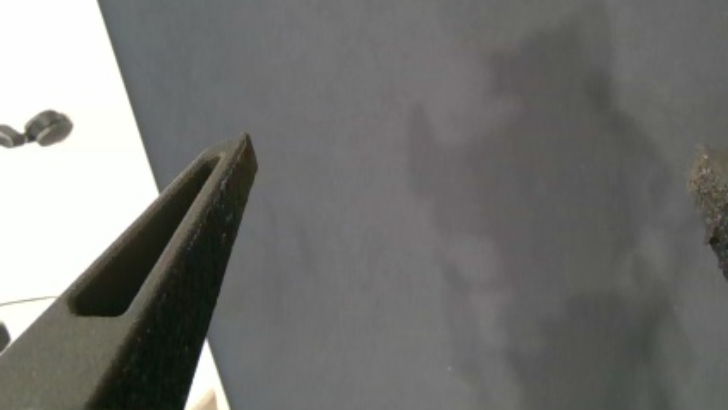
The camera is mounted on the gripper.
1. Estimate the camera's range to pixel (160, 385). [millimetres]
84 millimetres.
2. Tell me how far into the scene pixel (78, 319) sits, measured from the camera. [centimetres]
7.9 centimetres.
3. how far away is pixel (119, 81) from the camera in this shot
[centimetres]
35.2 centimetres.
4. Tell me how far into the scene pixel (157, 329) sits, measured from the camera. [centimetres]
8.3 centimetres.
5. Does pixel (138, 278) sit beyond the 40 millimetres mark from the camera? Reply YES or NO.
YES.
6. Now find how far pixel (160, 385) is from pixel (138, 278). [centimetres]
1.7 centimetres.
